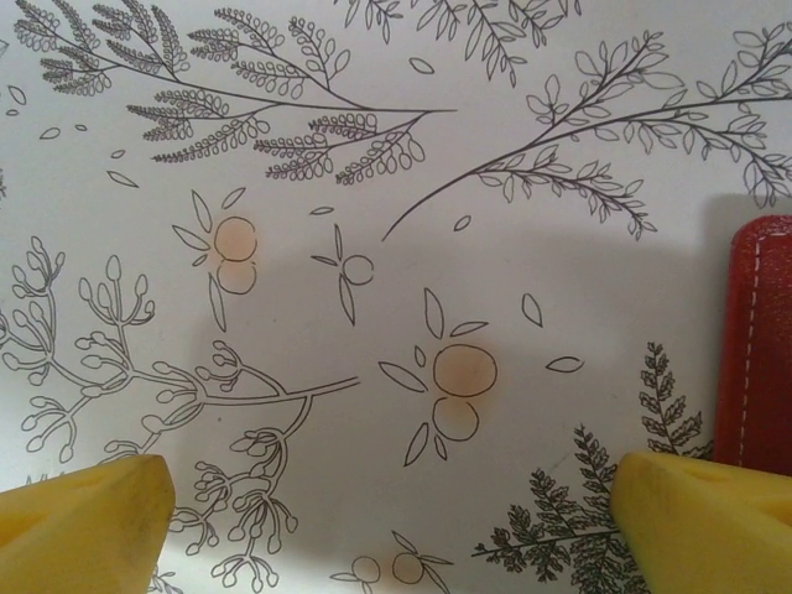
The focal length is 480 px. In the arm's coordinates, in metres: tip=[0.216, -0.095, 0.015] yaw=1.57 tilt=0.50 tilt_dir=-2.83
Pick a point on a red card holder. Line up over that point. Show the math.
Red card holder: pixel (755, 390)
Going straight down, the gripper lands at: (414, 463)
Offset right in the image ≈ 0.062 m
Offset up in the image ≈ 0.016 m
Image right, in the arm's axes = (cos(yaw), sin(yaw)) = (cos(1.57), sin(1.57)) = (0.001, 1.000)
Image up, in the arm's axes = (-sin(yaw), cos(yaw)) = (-1.000, 0.001)
Move = offset right × image right + offset up × image up = 0.062 × (0.001, 1.000) + 0.016 × (-1.000, 0.001) = (-0.016, 0.062) m
Target = tip + move = (0.216, -0.095) + (-0.016, 0.062) = (0.200, -0.033) m
Distance to move = √((-0.016)² + 0.062²) = 0.064 m
Lined up before the move (within 0.02 m)? 0.064 ≥ 0.02, so no
